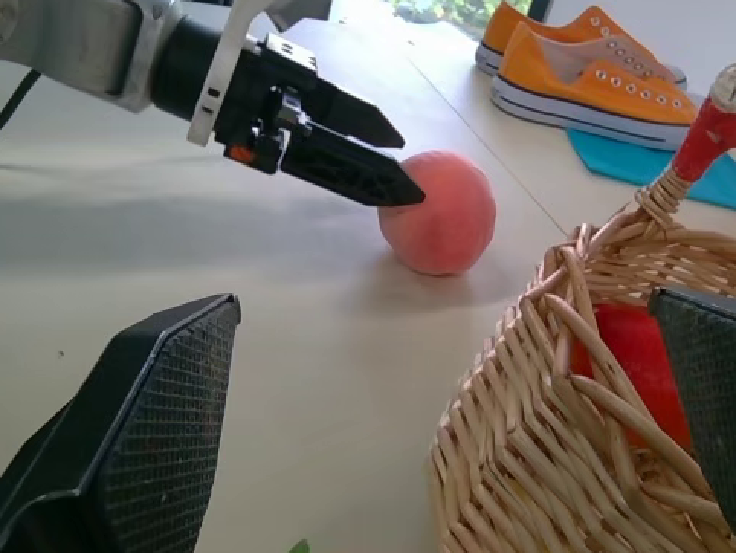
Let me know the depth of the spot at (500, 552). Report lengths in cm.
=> 18.1 cm.
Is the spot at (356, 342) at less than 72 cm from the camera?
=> Yes.
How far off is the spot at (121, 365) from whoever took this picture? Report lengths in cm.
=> 6.9 cm.
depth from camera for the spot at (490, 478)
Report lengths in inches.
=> 7.3 in.
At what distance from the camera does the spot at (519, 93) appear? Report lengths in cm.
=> 62.2 cm.
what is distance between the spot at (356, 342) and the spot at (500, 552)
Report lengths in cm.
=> 14.0 cm.
